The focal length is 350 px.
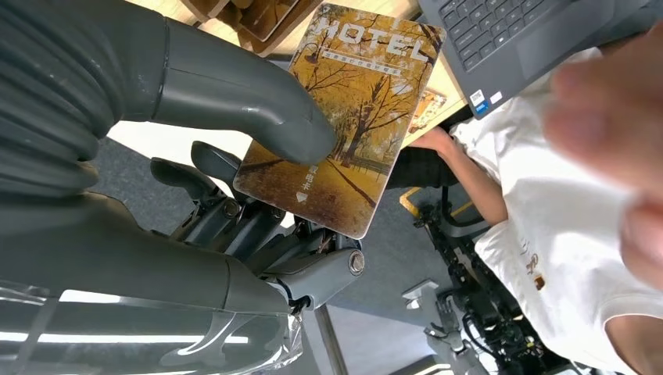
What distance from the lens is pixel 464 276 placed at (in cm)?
227.2

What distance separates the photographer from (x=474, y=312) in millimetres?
2138

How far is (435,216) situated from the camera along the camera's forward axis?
250.3 cm

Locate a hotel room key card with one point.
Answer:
(345, 117)

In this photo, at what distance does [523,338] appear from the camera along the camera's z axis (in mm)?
2045

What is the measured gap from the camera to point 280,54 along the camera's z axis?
35.9 centimetres
